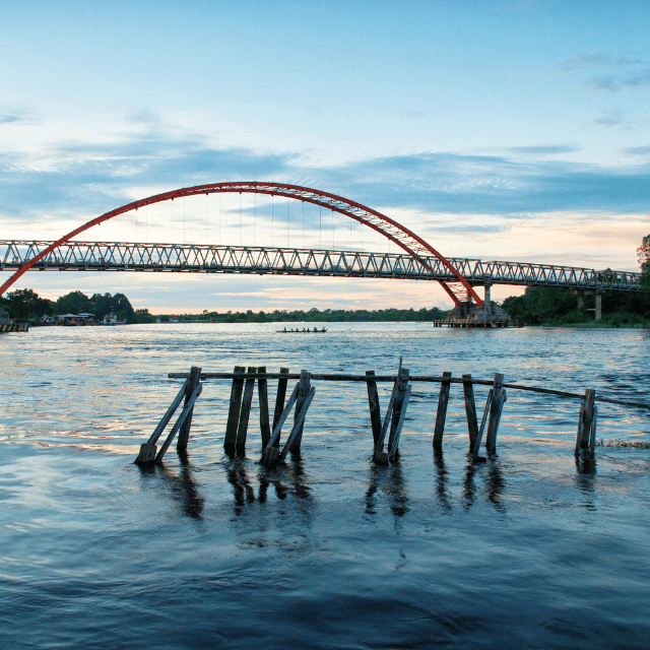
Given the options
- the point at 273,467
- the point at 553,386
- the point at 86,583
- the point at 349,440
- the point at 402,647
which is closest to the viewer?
the point at 402,647

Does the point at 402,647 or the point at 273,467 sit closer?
the point at 402,647

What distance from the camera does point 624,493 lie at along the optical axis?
10367 millimetres

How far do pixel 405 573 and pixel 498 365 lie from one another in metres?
37.7

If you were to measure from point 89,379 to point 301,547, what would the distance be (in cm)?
2699

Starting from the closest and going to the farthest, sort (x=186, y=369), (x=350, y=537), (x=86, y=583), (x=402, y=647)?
(x=402, y=647)
(x=86, y=583)
(x=350, y=537)
(x=186, y=369)

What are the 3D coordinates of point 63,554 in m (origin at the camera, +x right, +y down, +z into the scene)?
(-3.06, 2.68, 7.53)

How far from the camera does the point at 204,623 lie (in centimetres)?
589

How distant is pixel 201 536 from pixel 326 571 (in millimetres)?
1905

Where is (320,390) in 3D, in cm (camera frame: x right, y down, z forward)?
(-20, 281, 2762)

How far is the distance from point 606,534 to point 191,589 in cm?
526

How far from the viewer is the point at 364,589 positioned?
6625 mm

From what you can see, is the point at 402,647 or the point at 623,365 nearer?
the point at 402,647

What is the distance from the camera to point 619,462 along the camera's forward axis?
1273 cm

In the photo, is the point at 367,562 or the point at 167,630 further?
the point at 367,562

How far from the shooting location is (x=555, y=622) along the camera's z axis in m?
5.97

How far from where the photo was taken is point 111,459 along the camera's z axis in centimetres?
1300

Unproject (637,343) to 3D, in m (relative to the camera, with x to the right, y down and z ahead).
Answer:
(32.88, 1.98, 67.75)

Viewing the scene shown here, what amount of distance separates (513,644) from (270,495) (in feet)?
17.3

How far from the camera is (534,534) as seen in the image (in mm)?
8250

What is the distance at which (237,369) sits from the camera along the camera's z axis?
13.2 meters

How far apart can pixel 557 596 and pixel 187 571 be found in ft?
12.7

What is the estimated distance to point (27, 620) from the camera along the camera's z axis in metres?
5.91
